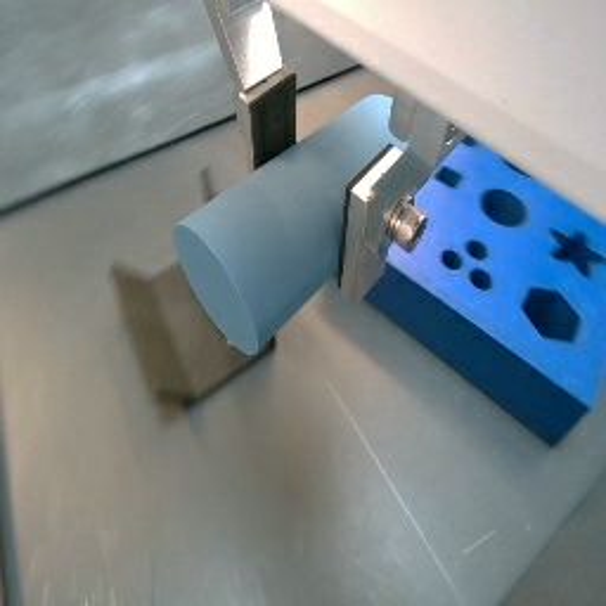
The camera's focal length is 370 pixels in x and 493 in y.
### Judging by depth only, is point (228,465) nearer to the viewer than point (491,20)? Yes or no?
no

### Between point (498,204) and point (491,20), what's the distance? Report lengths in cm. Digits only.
36.1

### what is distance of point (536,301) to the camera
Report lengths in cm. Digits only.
30.9

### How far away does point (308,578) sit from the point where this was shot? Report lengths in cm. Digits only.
24.4

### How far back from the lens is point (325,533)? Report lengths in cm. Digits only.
25.8

